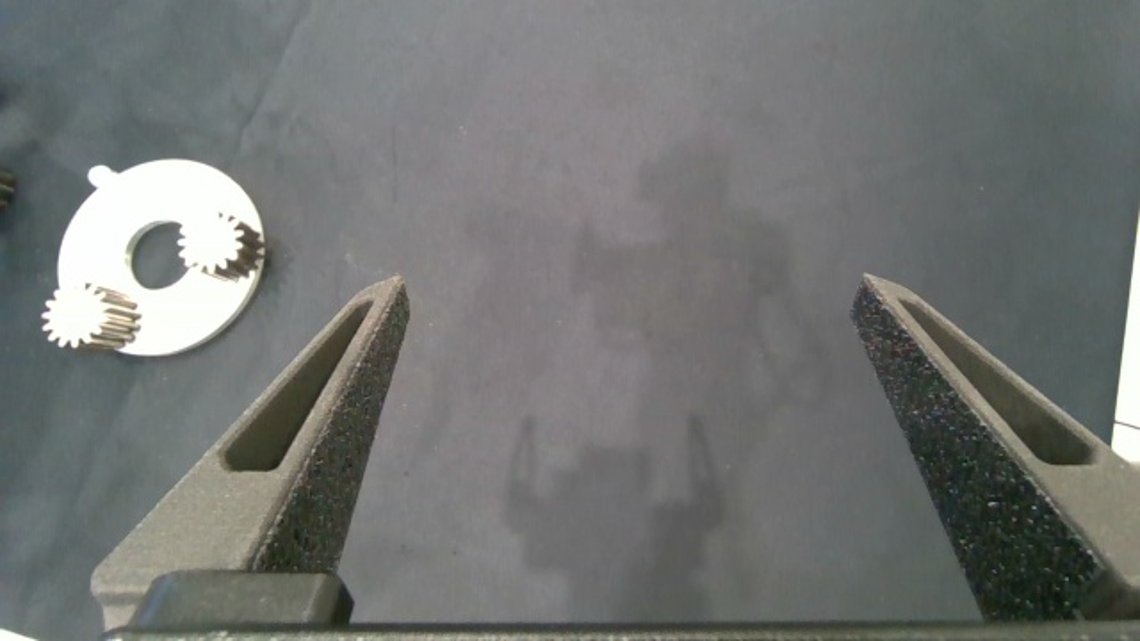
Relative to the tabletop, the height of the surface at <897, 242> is 0.0 in.
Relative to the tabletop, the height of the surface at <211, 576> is 12.3 in.
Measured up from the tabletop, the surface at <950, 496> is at 11.1 in.
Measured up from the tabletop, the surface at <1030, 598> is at 11.7 in.
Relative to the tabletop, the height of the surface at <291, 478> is 11.9 in.
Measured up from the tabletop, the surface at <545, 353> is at 0.0 in.
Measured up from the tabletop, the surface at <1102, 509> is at 12.0 in.
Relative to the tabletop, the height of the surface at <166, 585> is 12.4 in.
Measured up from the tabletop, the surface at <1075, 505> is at 12.0 in.
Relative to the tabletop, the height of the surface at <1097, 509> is 12.0 in.
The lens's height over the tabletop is 14.9 in.
